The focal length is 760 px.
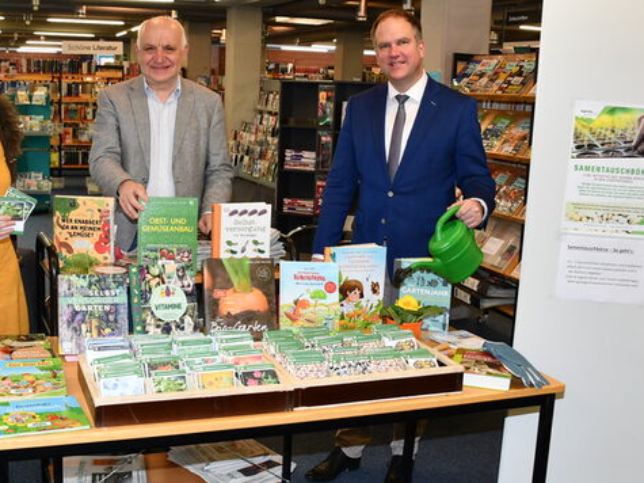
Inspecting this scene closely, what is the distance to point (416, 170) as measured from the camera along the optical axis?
125 inches

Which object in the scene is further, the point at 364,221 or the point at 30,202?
the point at 364,221

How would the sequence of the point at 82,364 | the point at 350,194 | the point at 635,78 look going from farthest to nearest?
the point at 350,194
the point at 635,78
the point at 82,364

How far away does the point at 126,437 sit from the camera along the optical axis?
182 cm

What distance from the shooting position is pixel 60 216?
234 centimetres

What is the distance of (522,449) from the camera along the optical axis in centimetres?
300

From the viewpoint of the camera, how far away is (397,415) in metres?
2.17

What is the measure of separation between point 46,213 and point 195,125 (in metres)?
8.59

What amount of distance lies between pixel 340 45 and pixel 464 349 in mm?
16351

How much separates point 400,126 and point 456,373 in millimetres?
1303

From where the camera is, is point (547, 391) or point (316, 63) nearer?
point (547, 391)

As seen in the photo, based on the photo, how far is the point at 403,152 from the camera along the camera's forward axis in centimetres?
320

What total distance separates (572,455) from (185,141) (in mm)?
1974

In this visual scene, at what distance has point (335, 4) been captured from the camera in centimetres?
1370

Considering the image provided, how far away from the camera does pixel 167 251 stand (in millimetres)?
2347

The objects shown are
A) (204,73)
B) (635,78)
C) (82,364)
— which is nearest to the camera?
(82,364)

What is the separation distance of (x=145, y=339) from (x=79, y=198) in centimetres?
49

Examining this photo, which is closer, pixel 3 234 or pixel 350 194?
pixel 3 234

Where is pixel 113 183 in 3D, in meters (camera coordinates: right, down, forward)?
(-0.81, -0.22, 2.92)

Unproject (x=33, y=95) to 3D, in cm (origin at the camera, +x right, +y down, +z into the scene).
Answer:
(-437, -221, 1127)

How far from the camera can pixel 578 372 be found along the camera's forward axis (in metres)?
2.98

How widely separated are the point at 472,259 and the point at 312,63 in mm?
28608

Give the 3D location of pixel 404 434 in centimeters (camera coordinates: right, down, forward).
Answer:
(37, 88, 353)
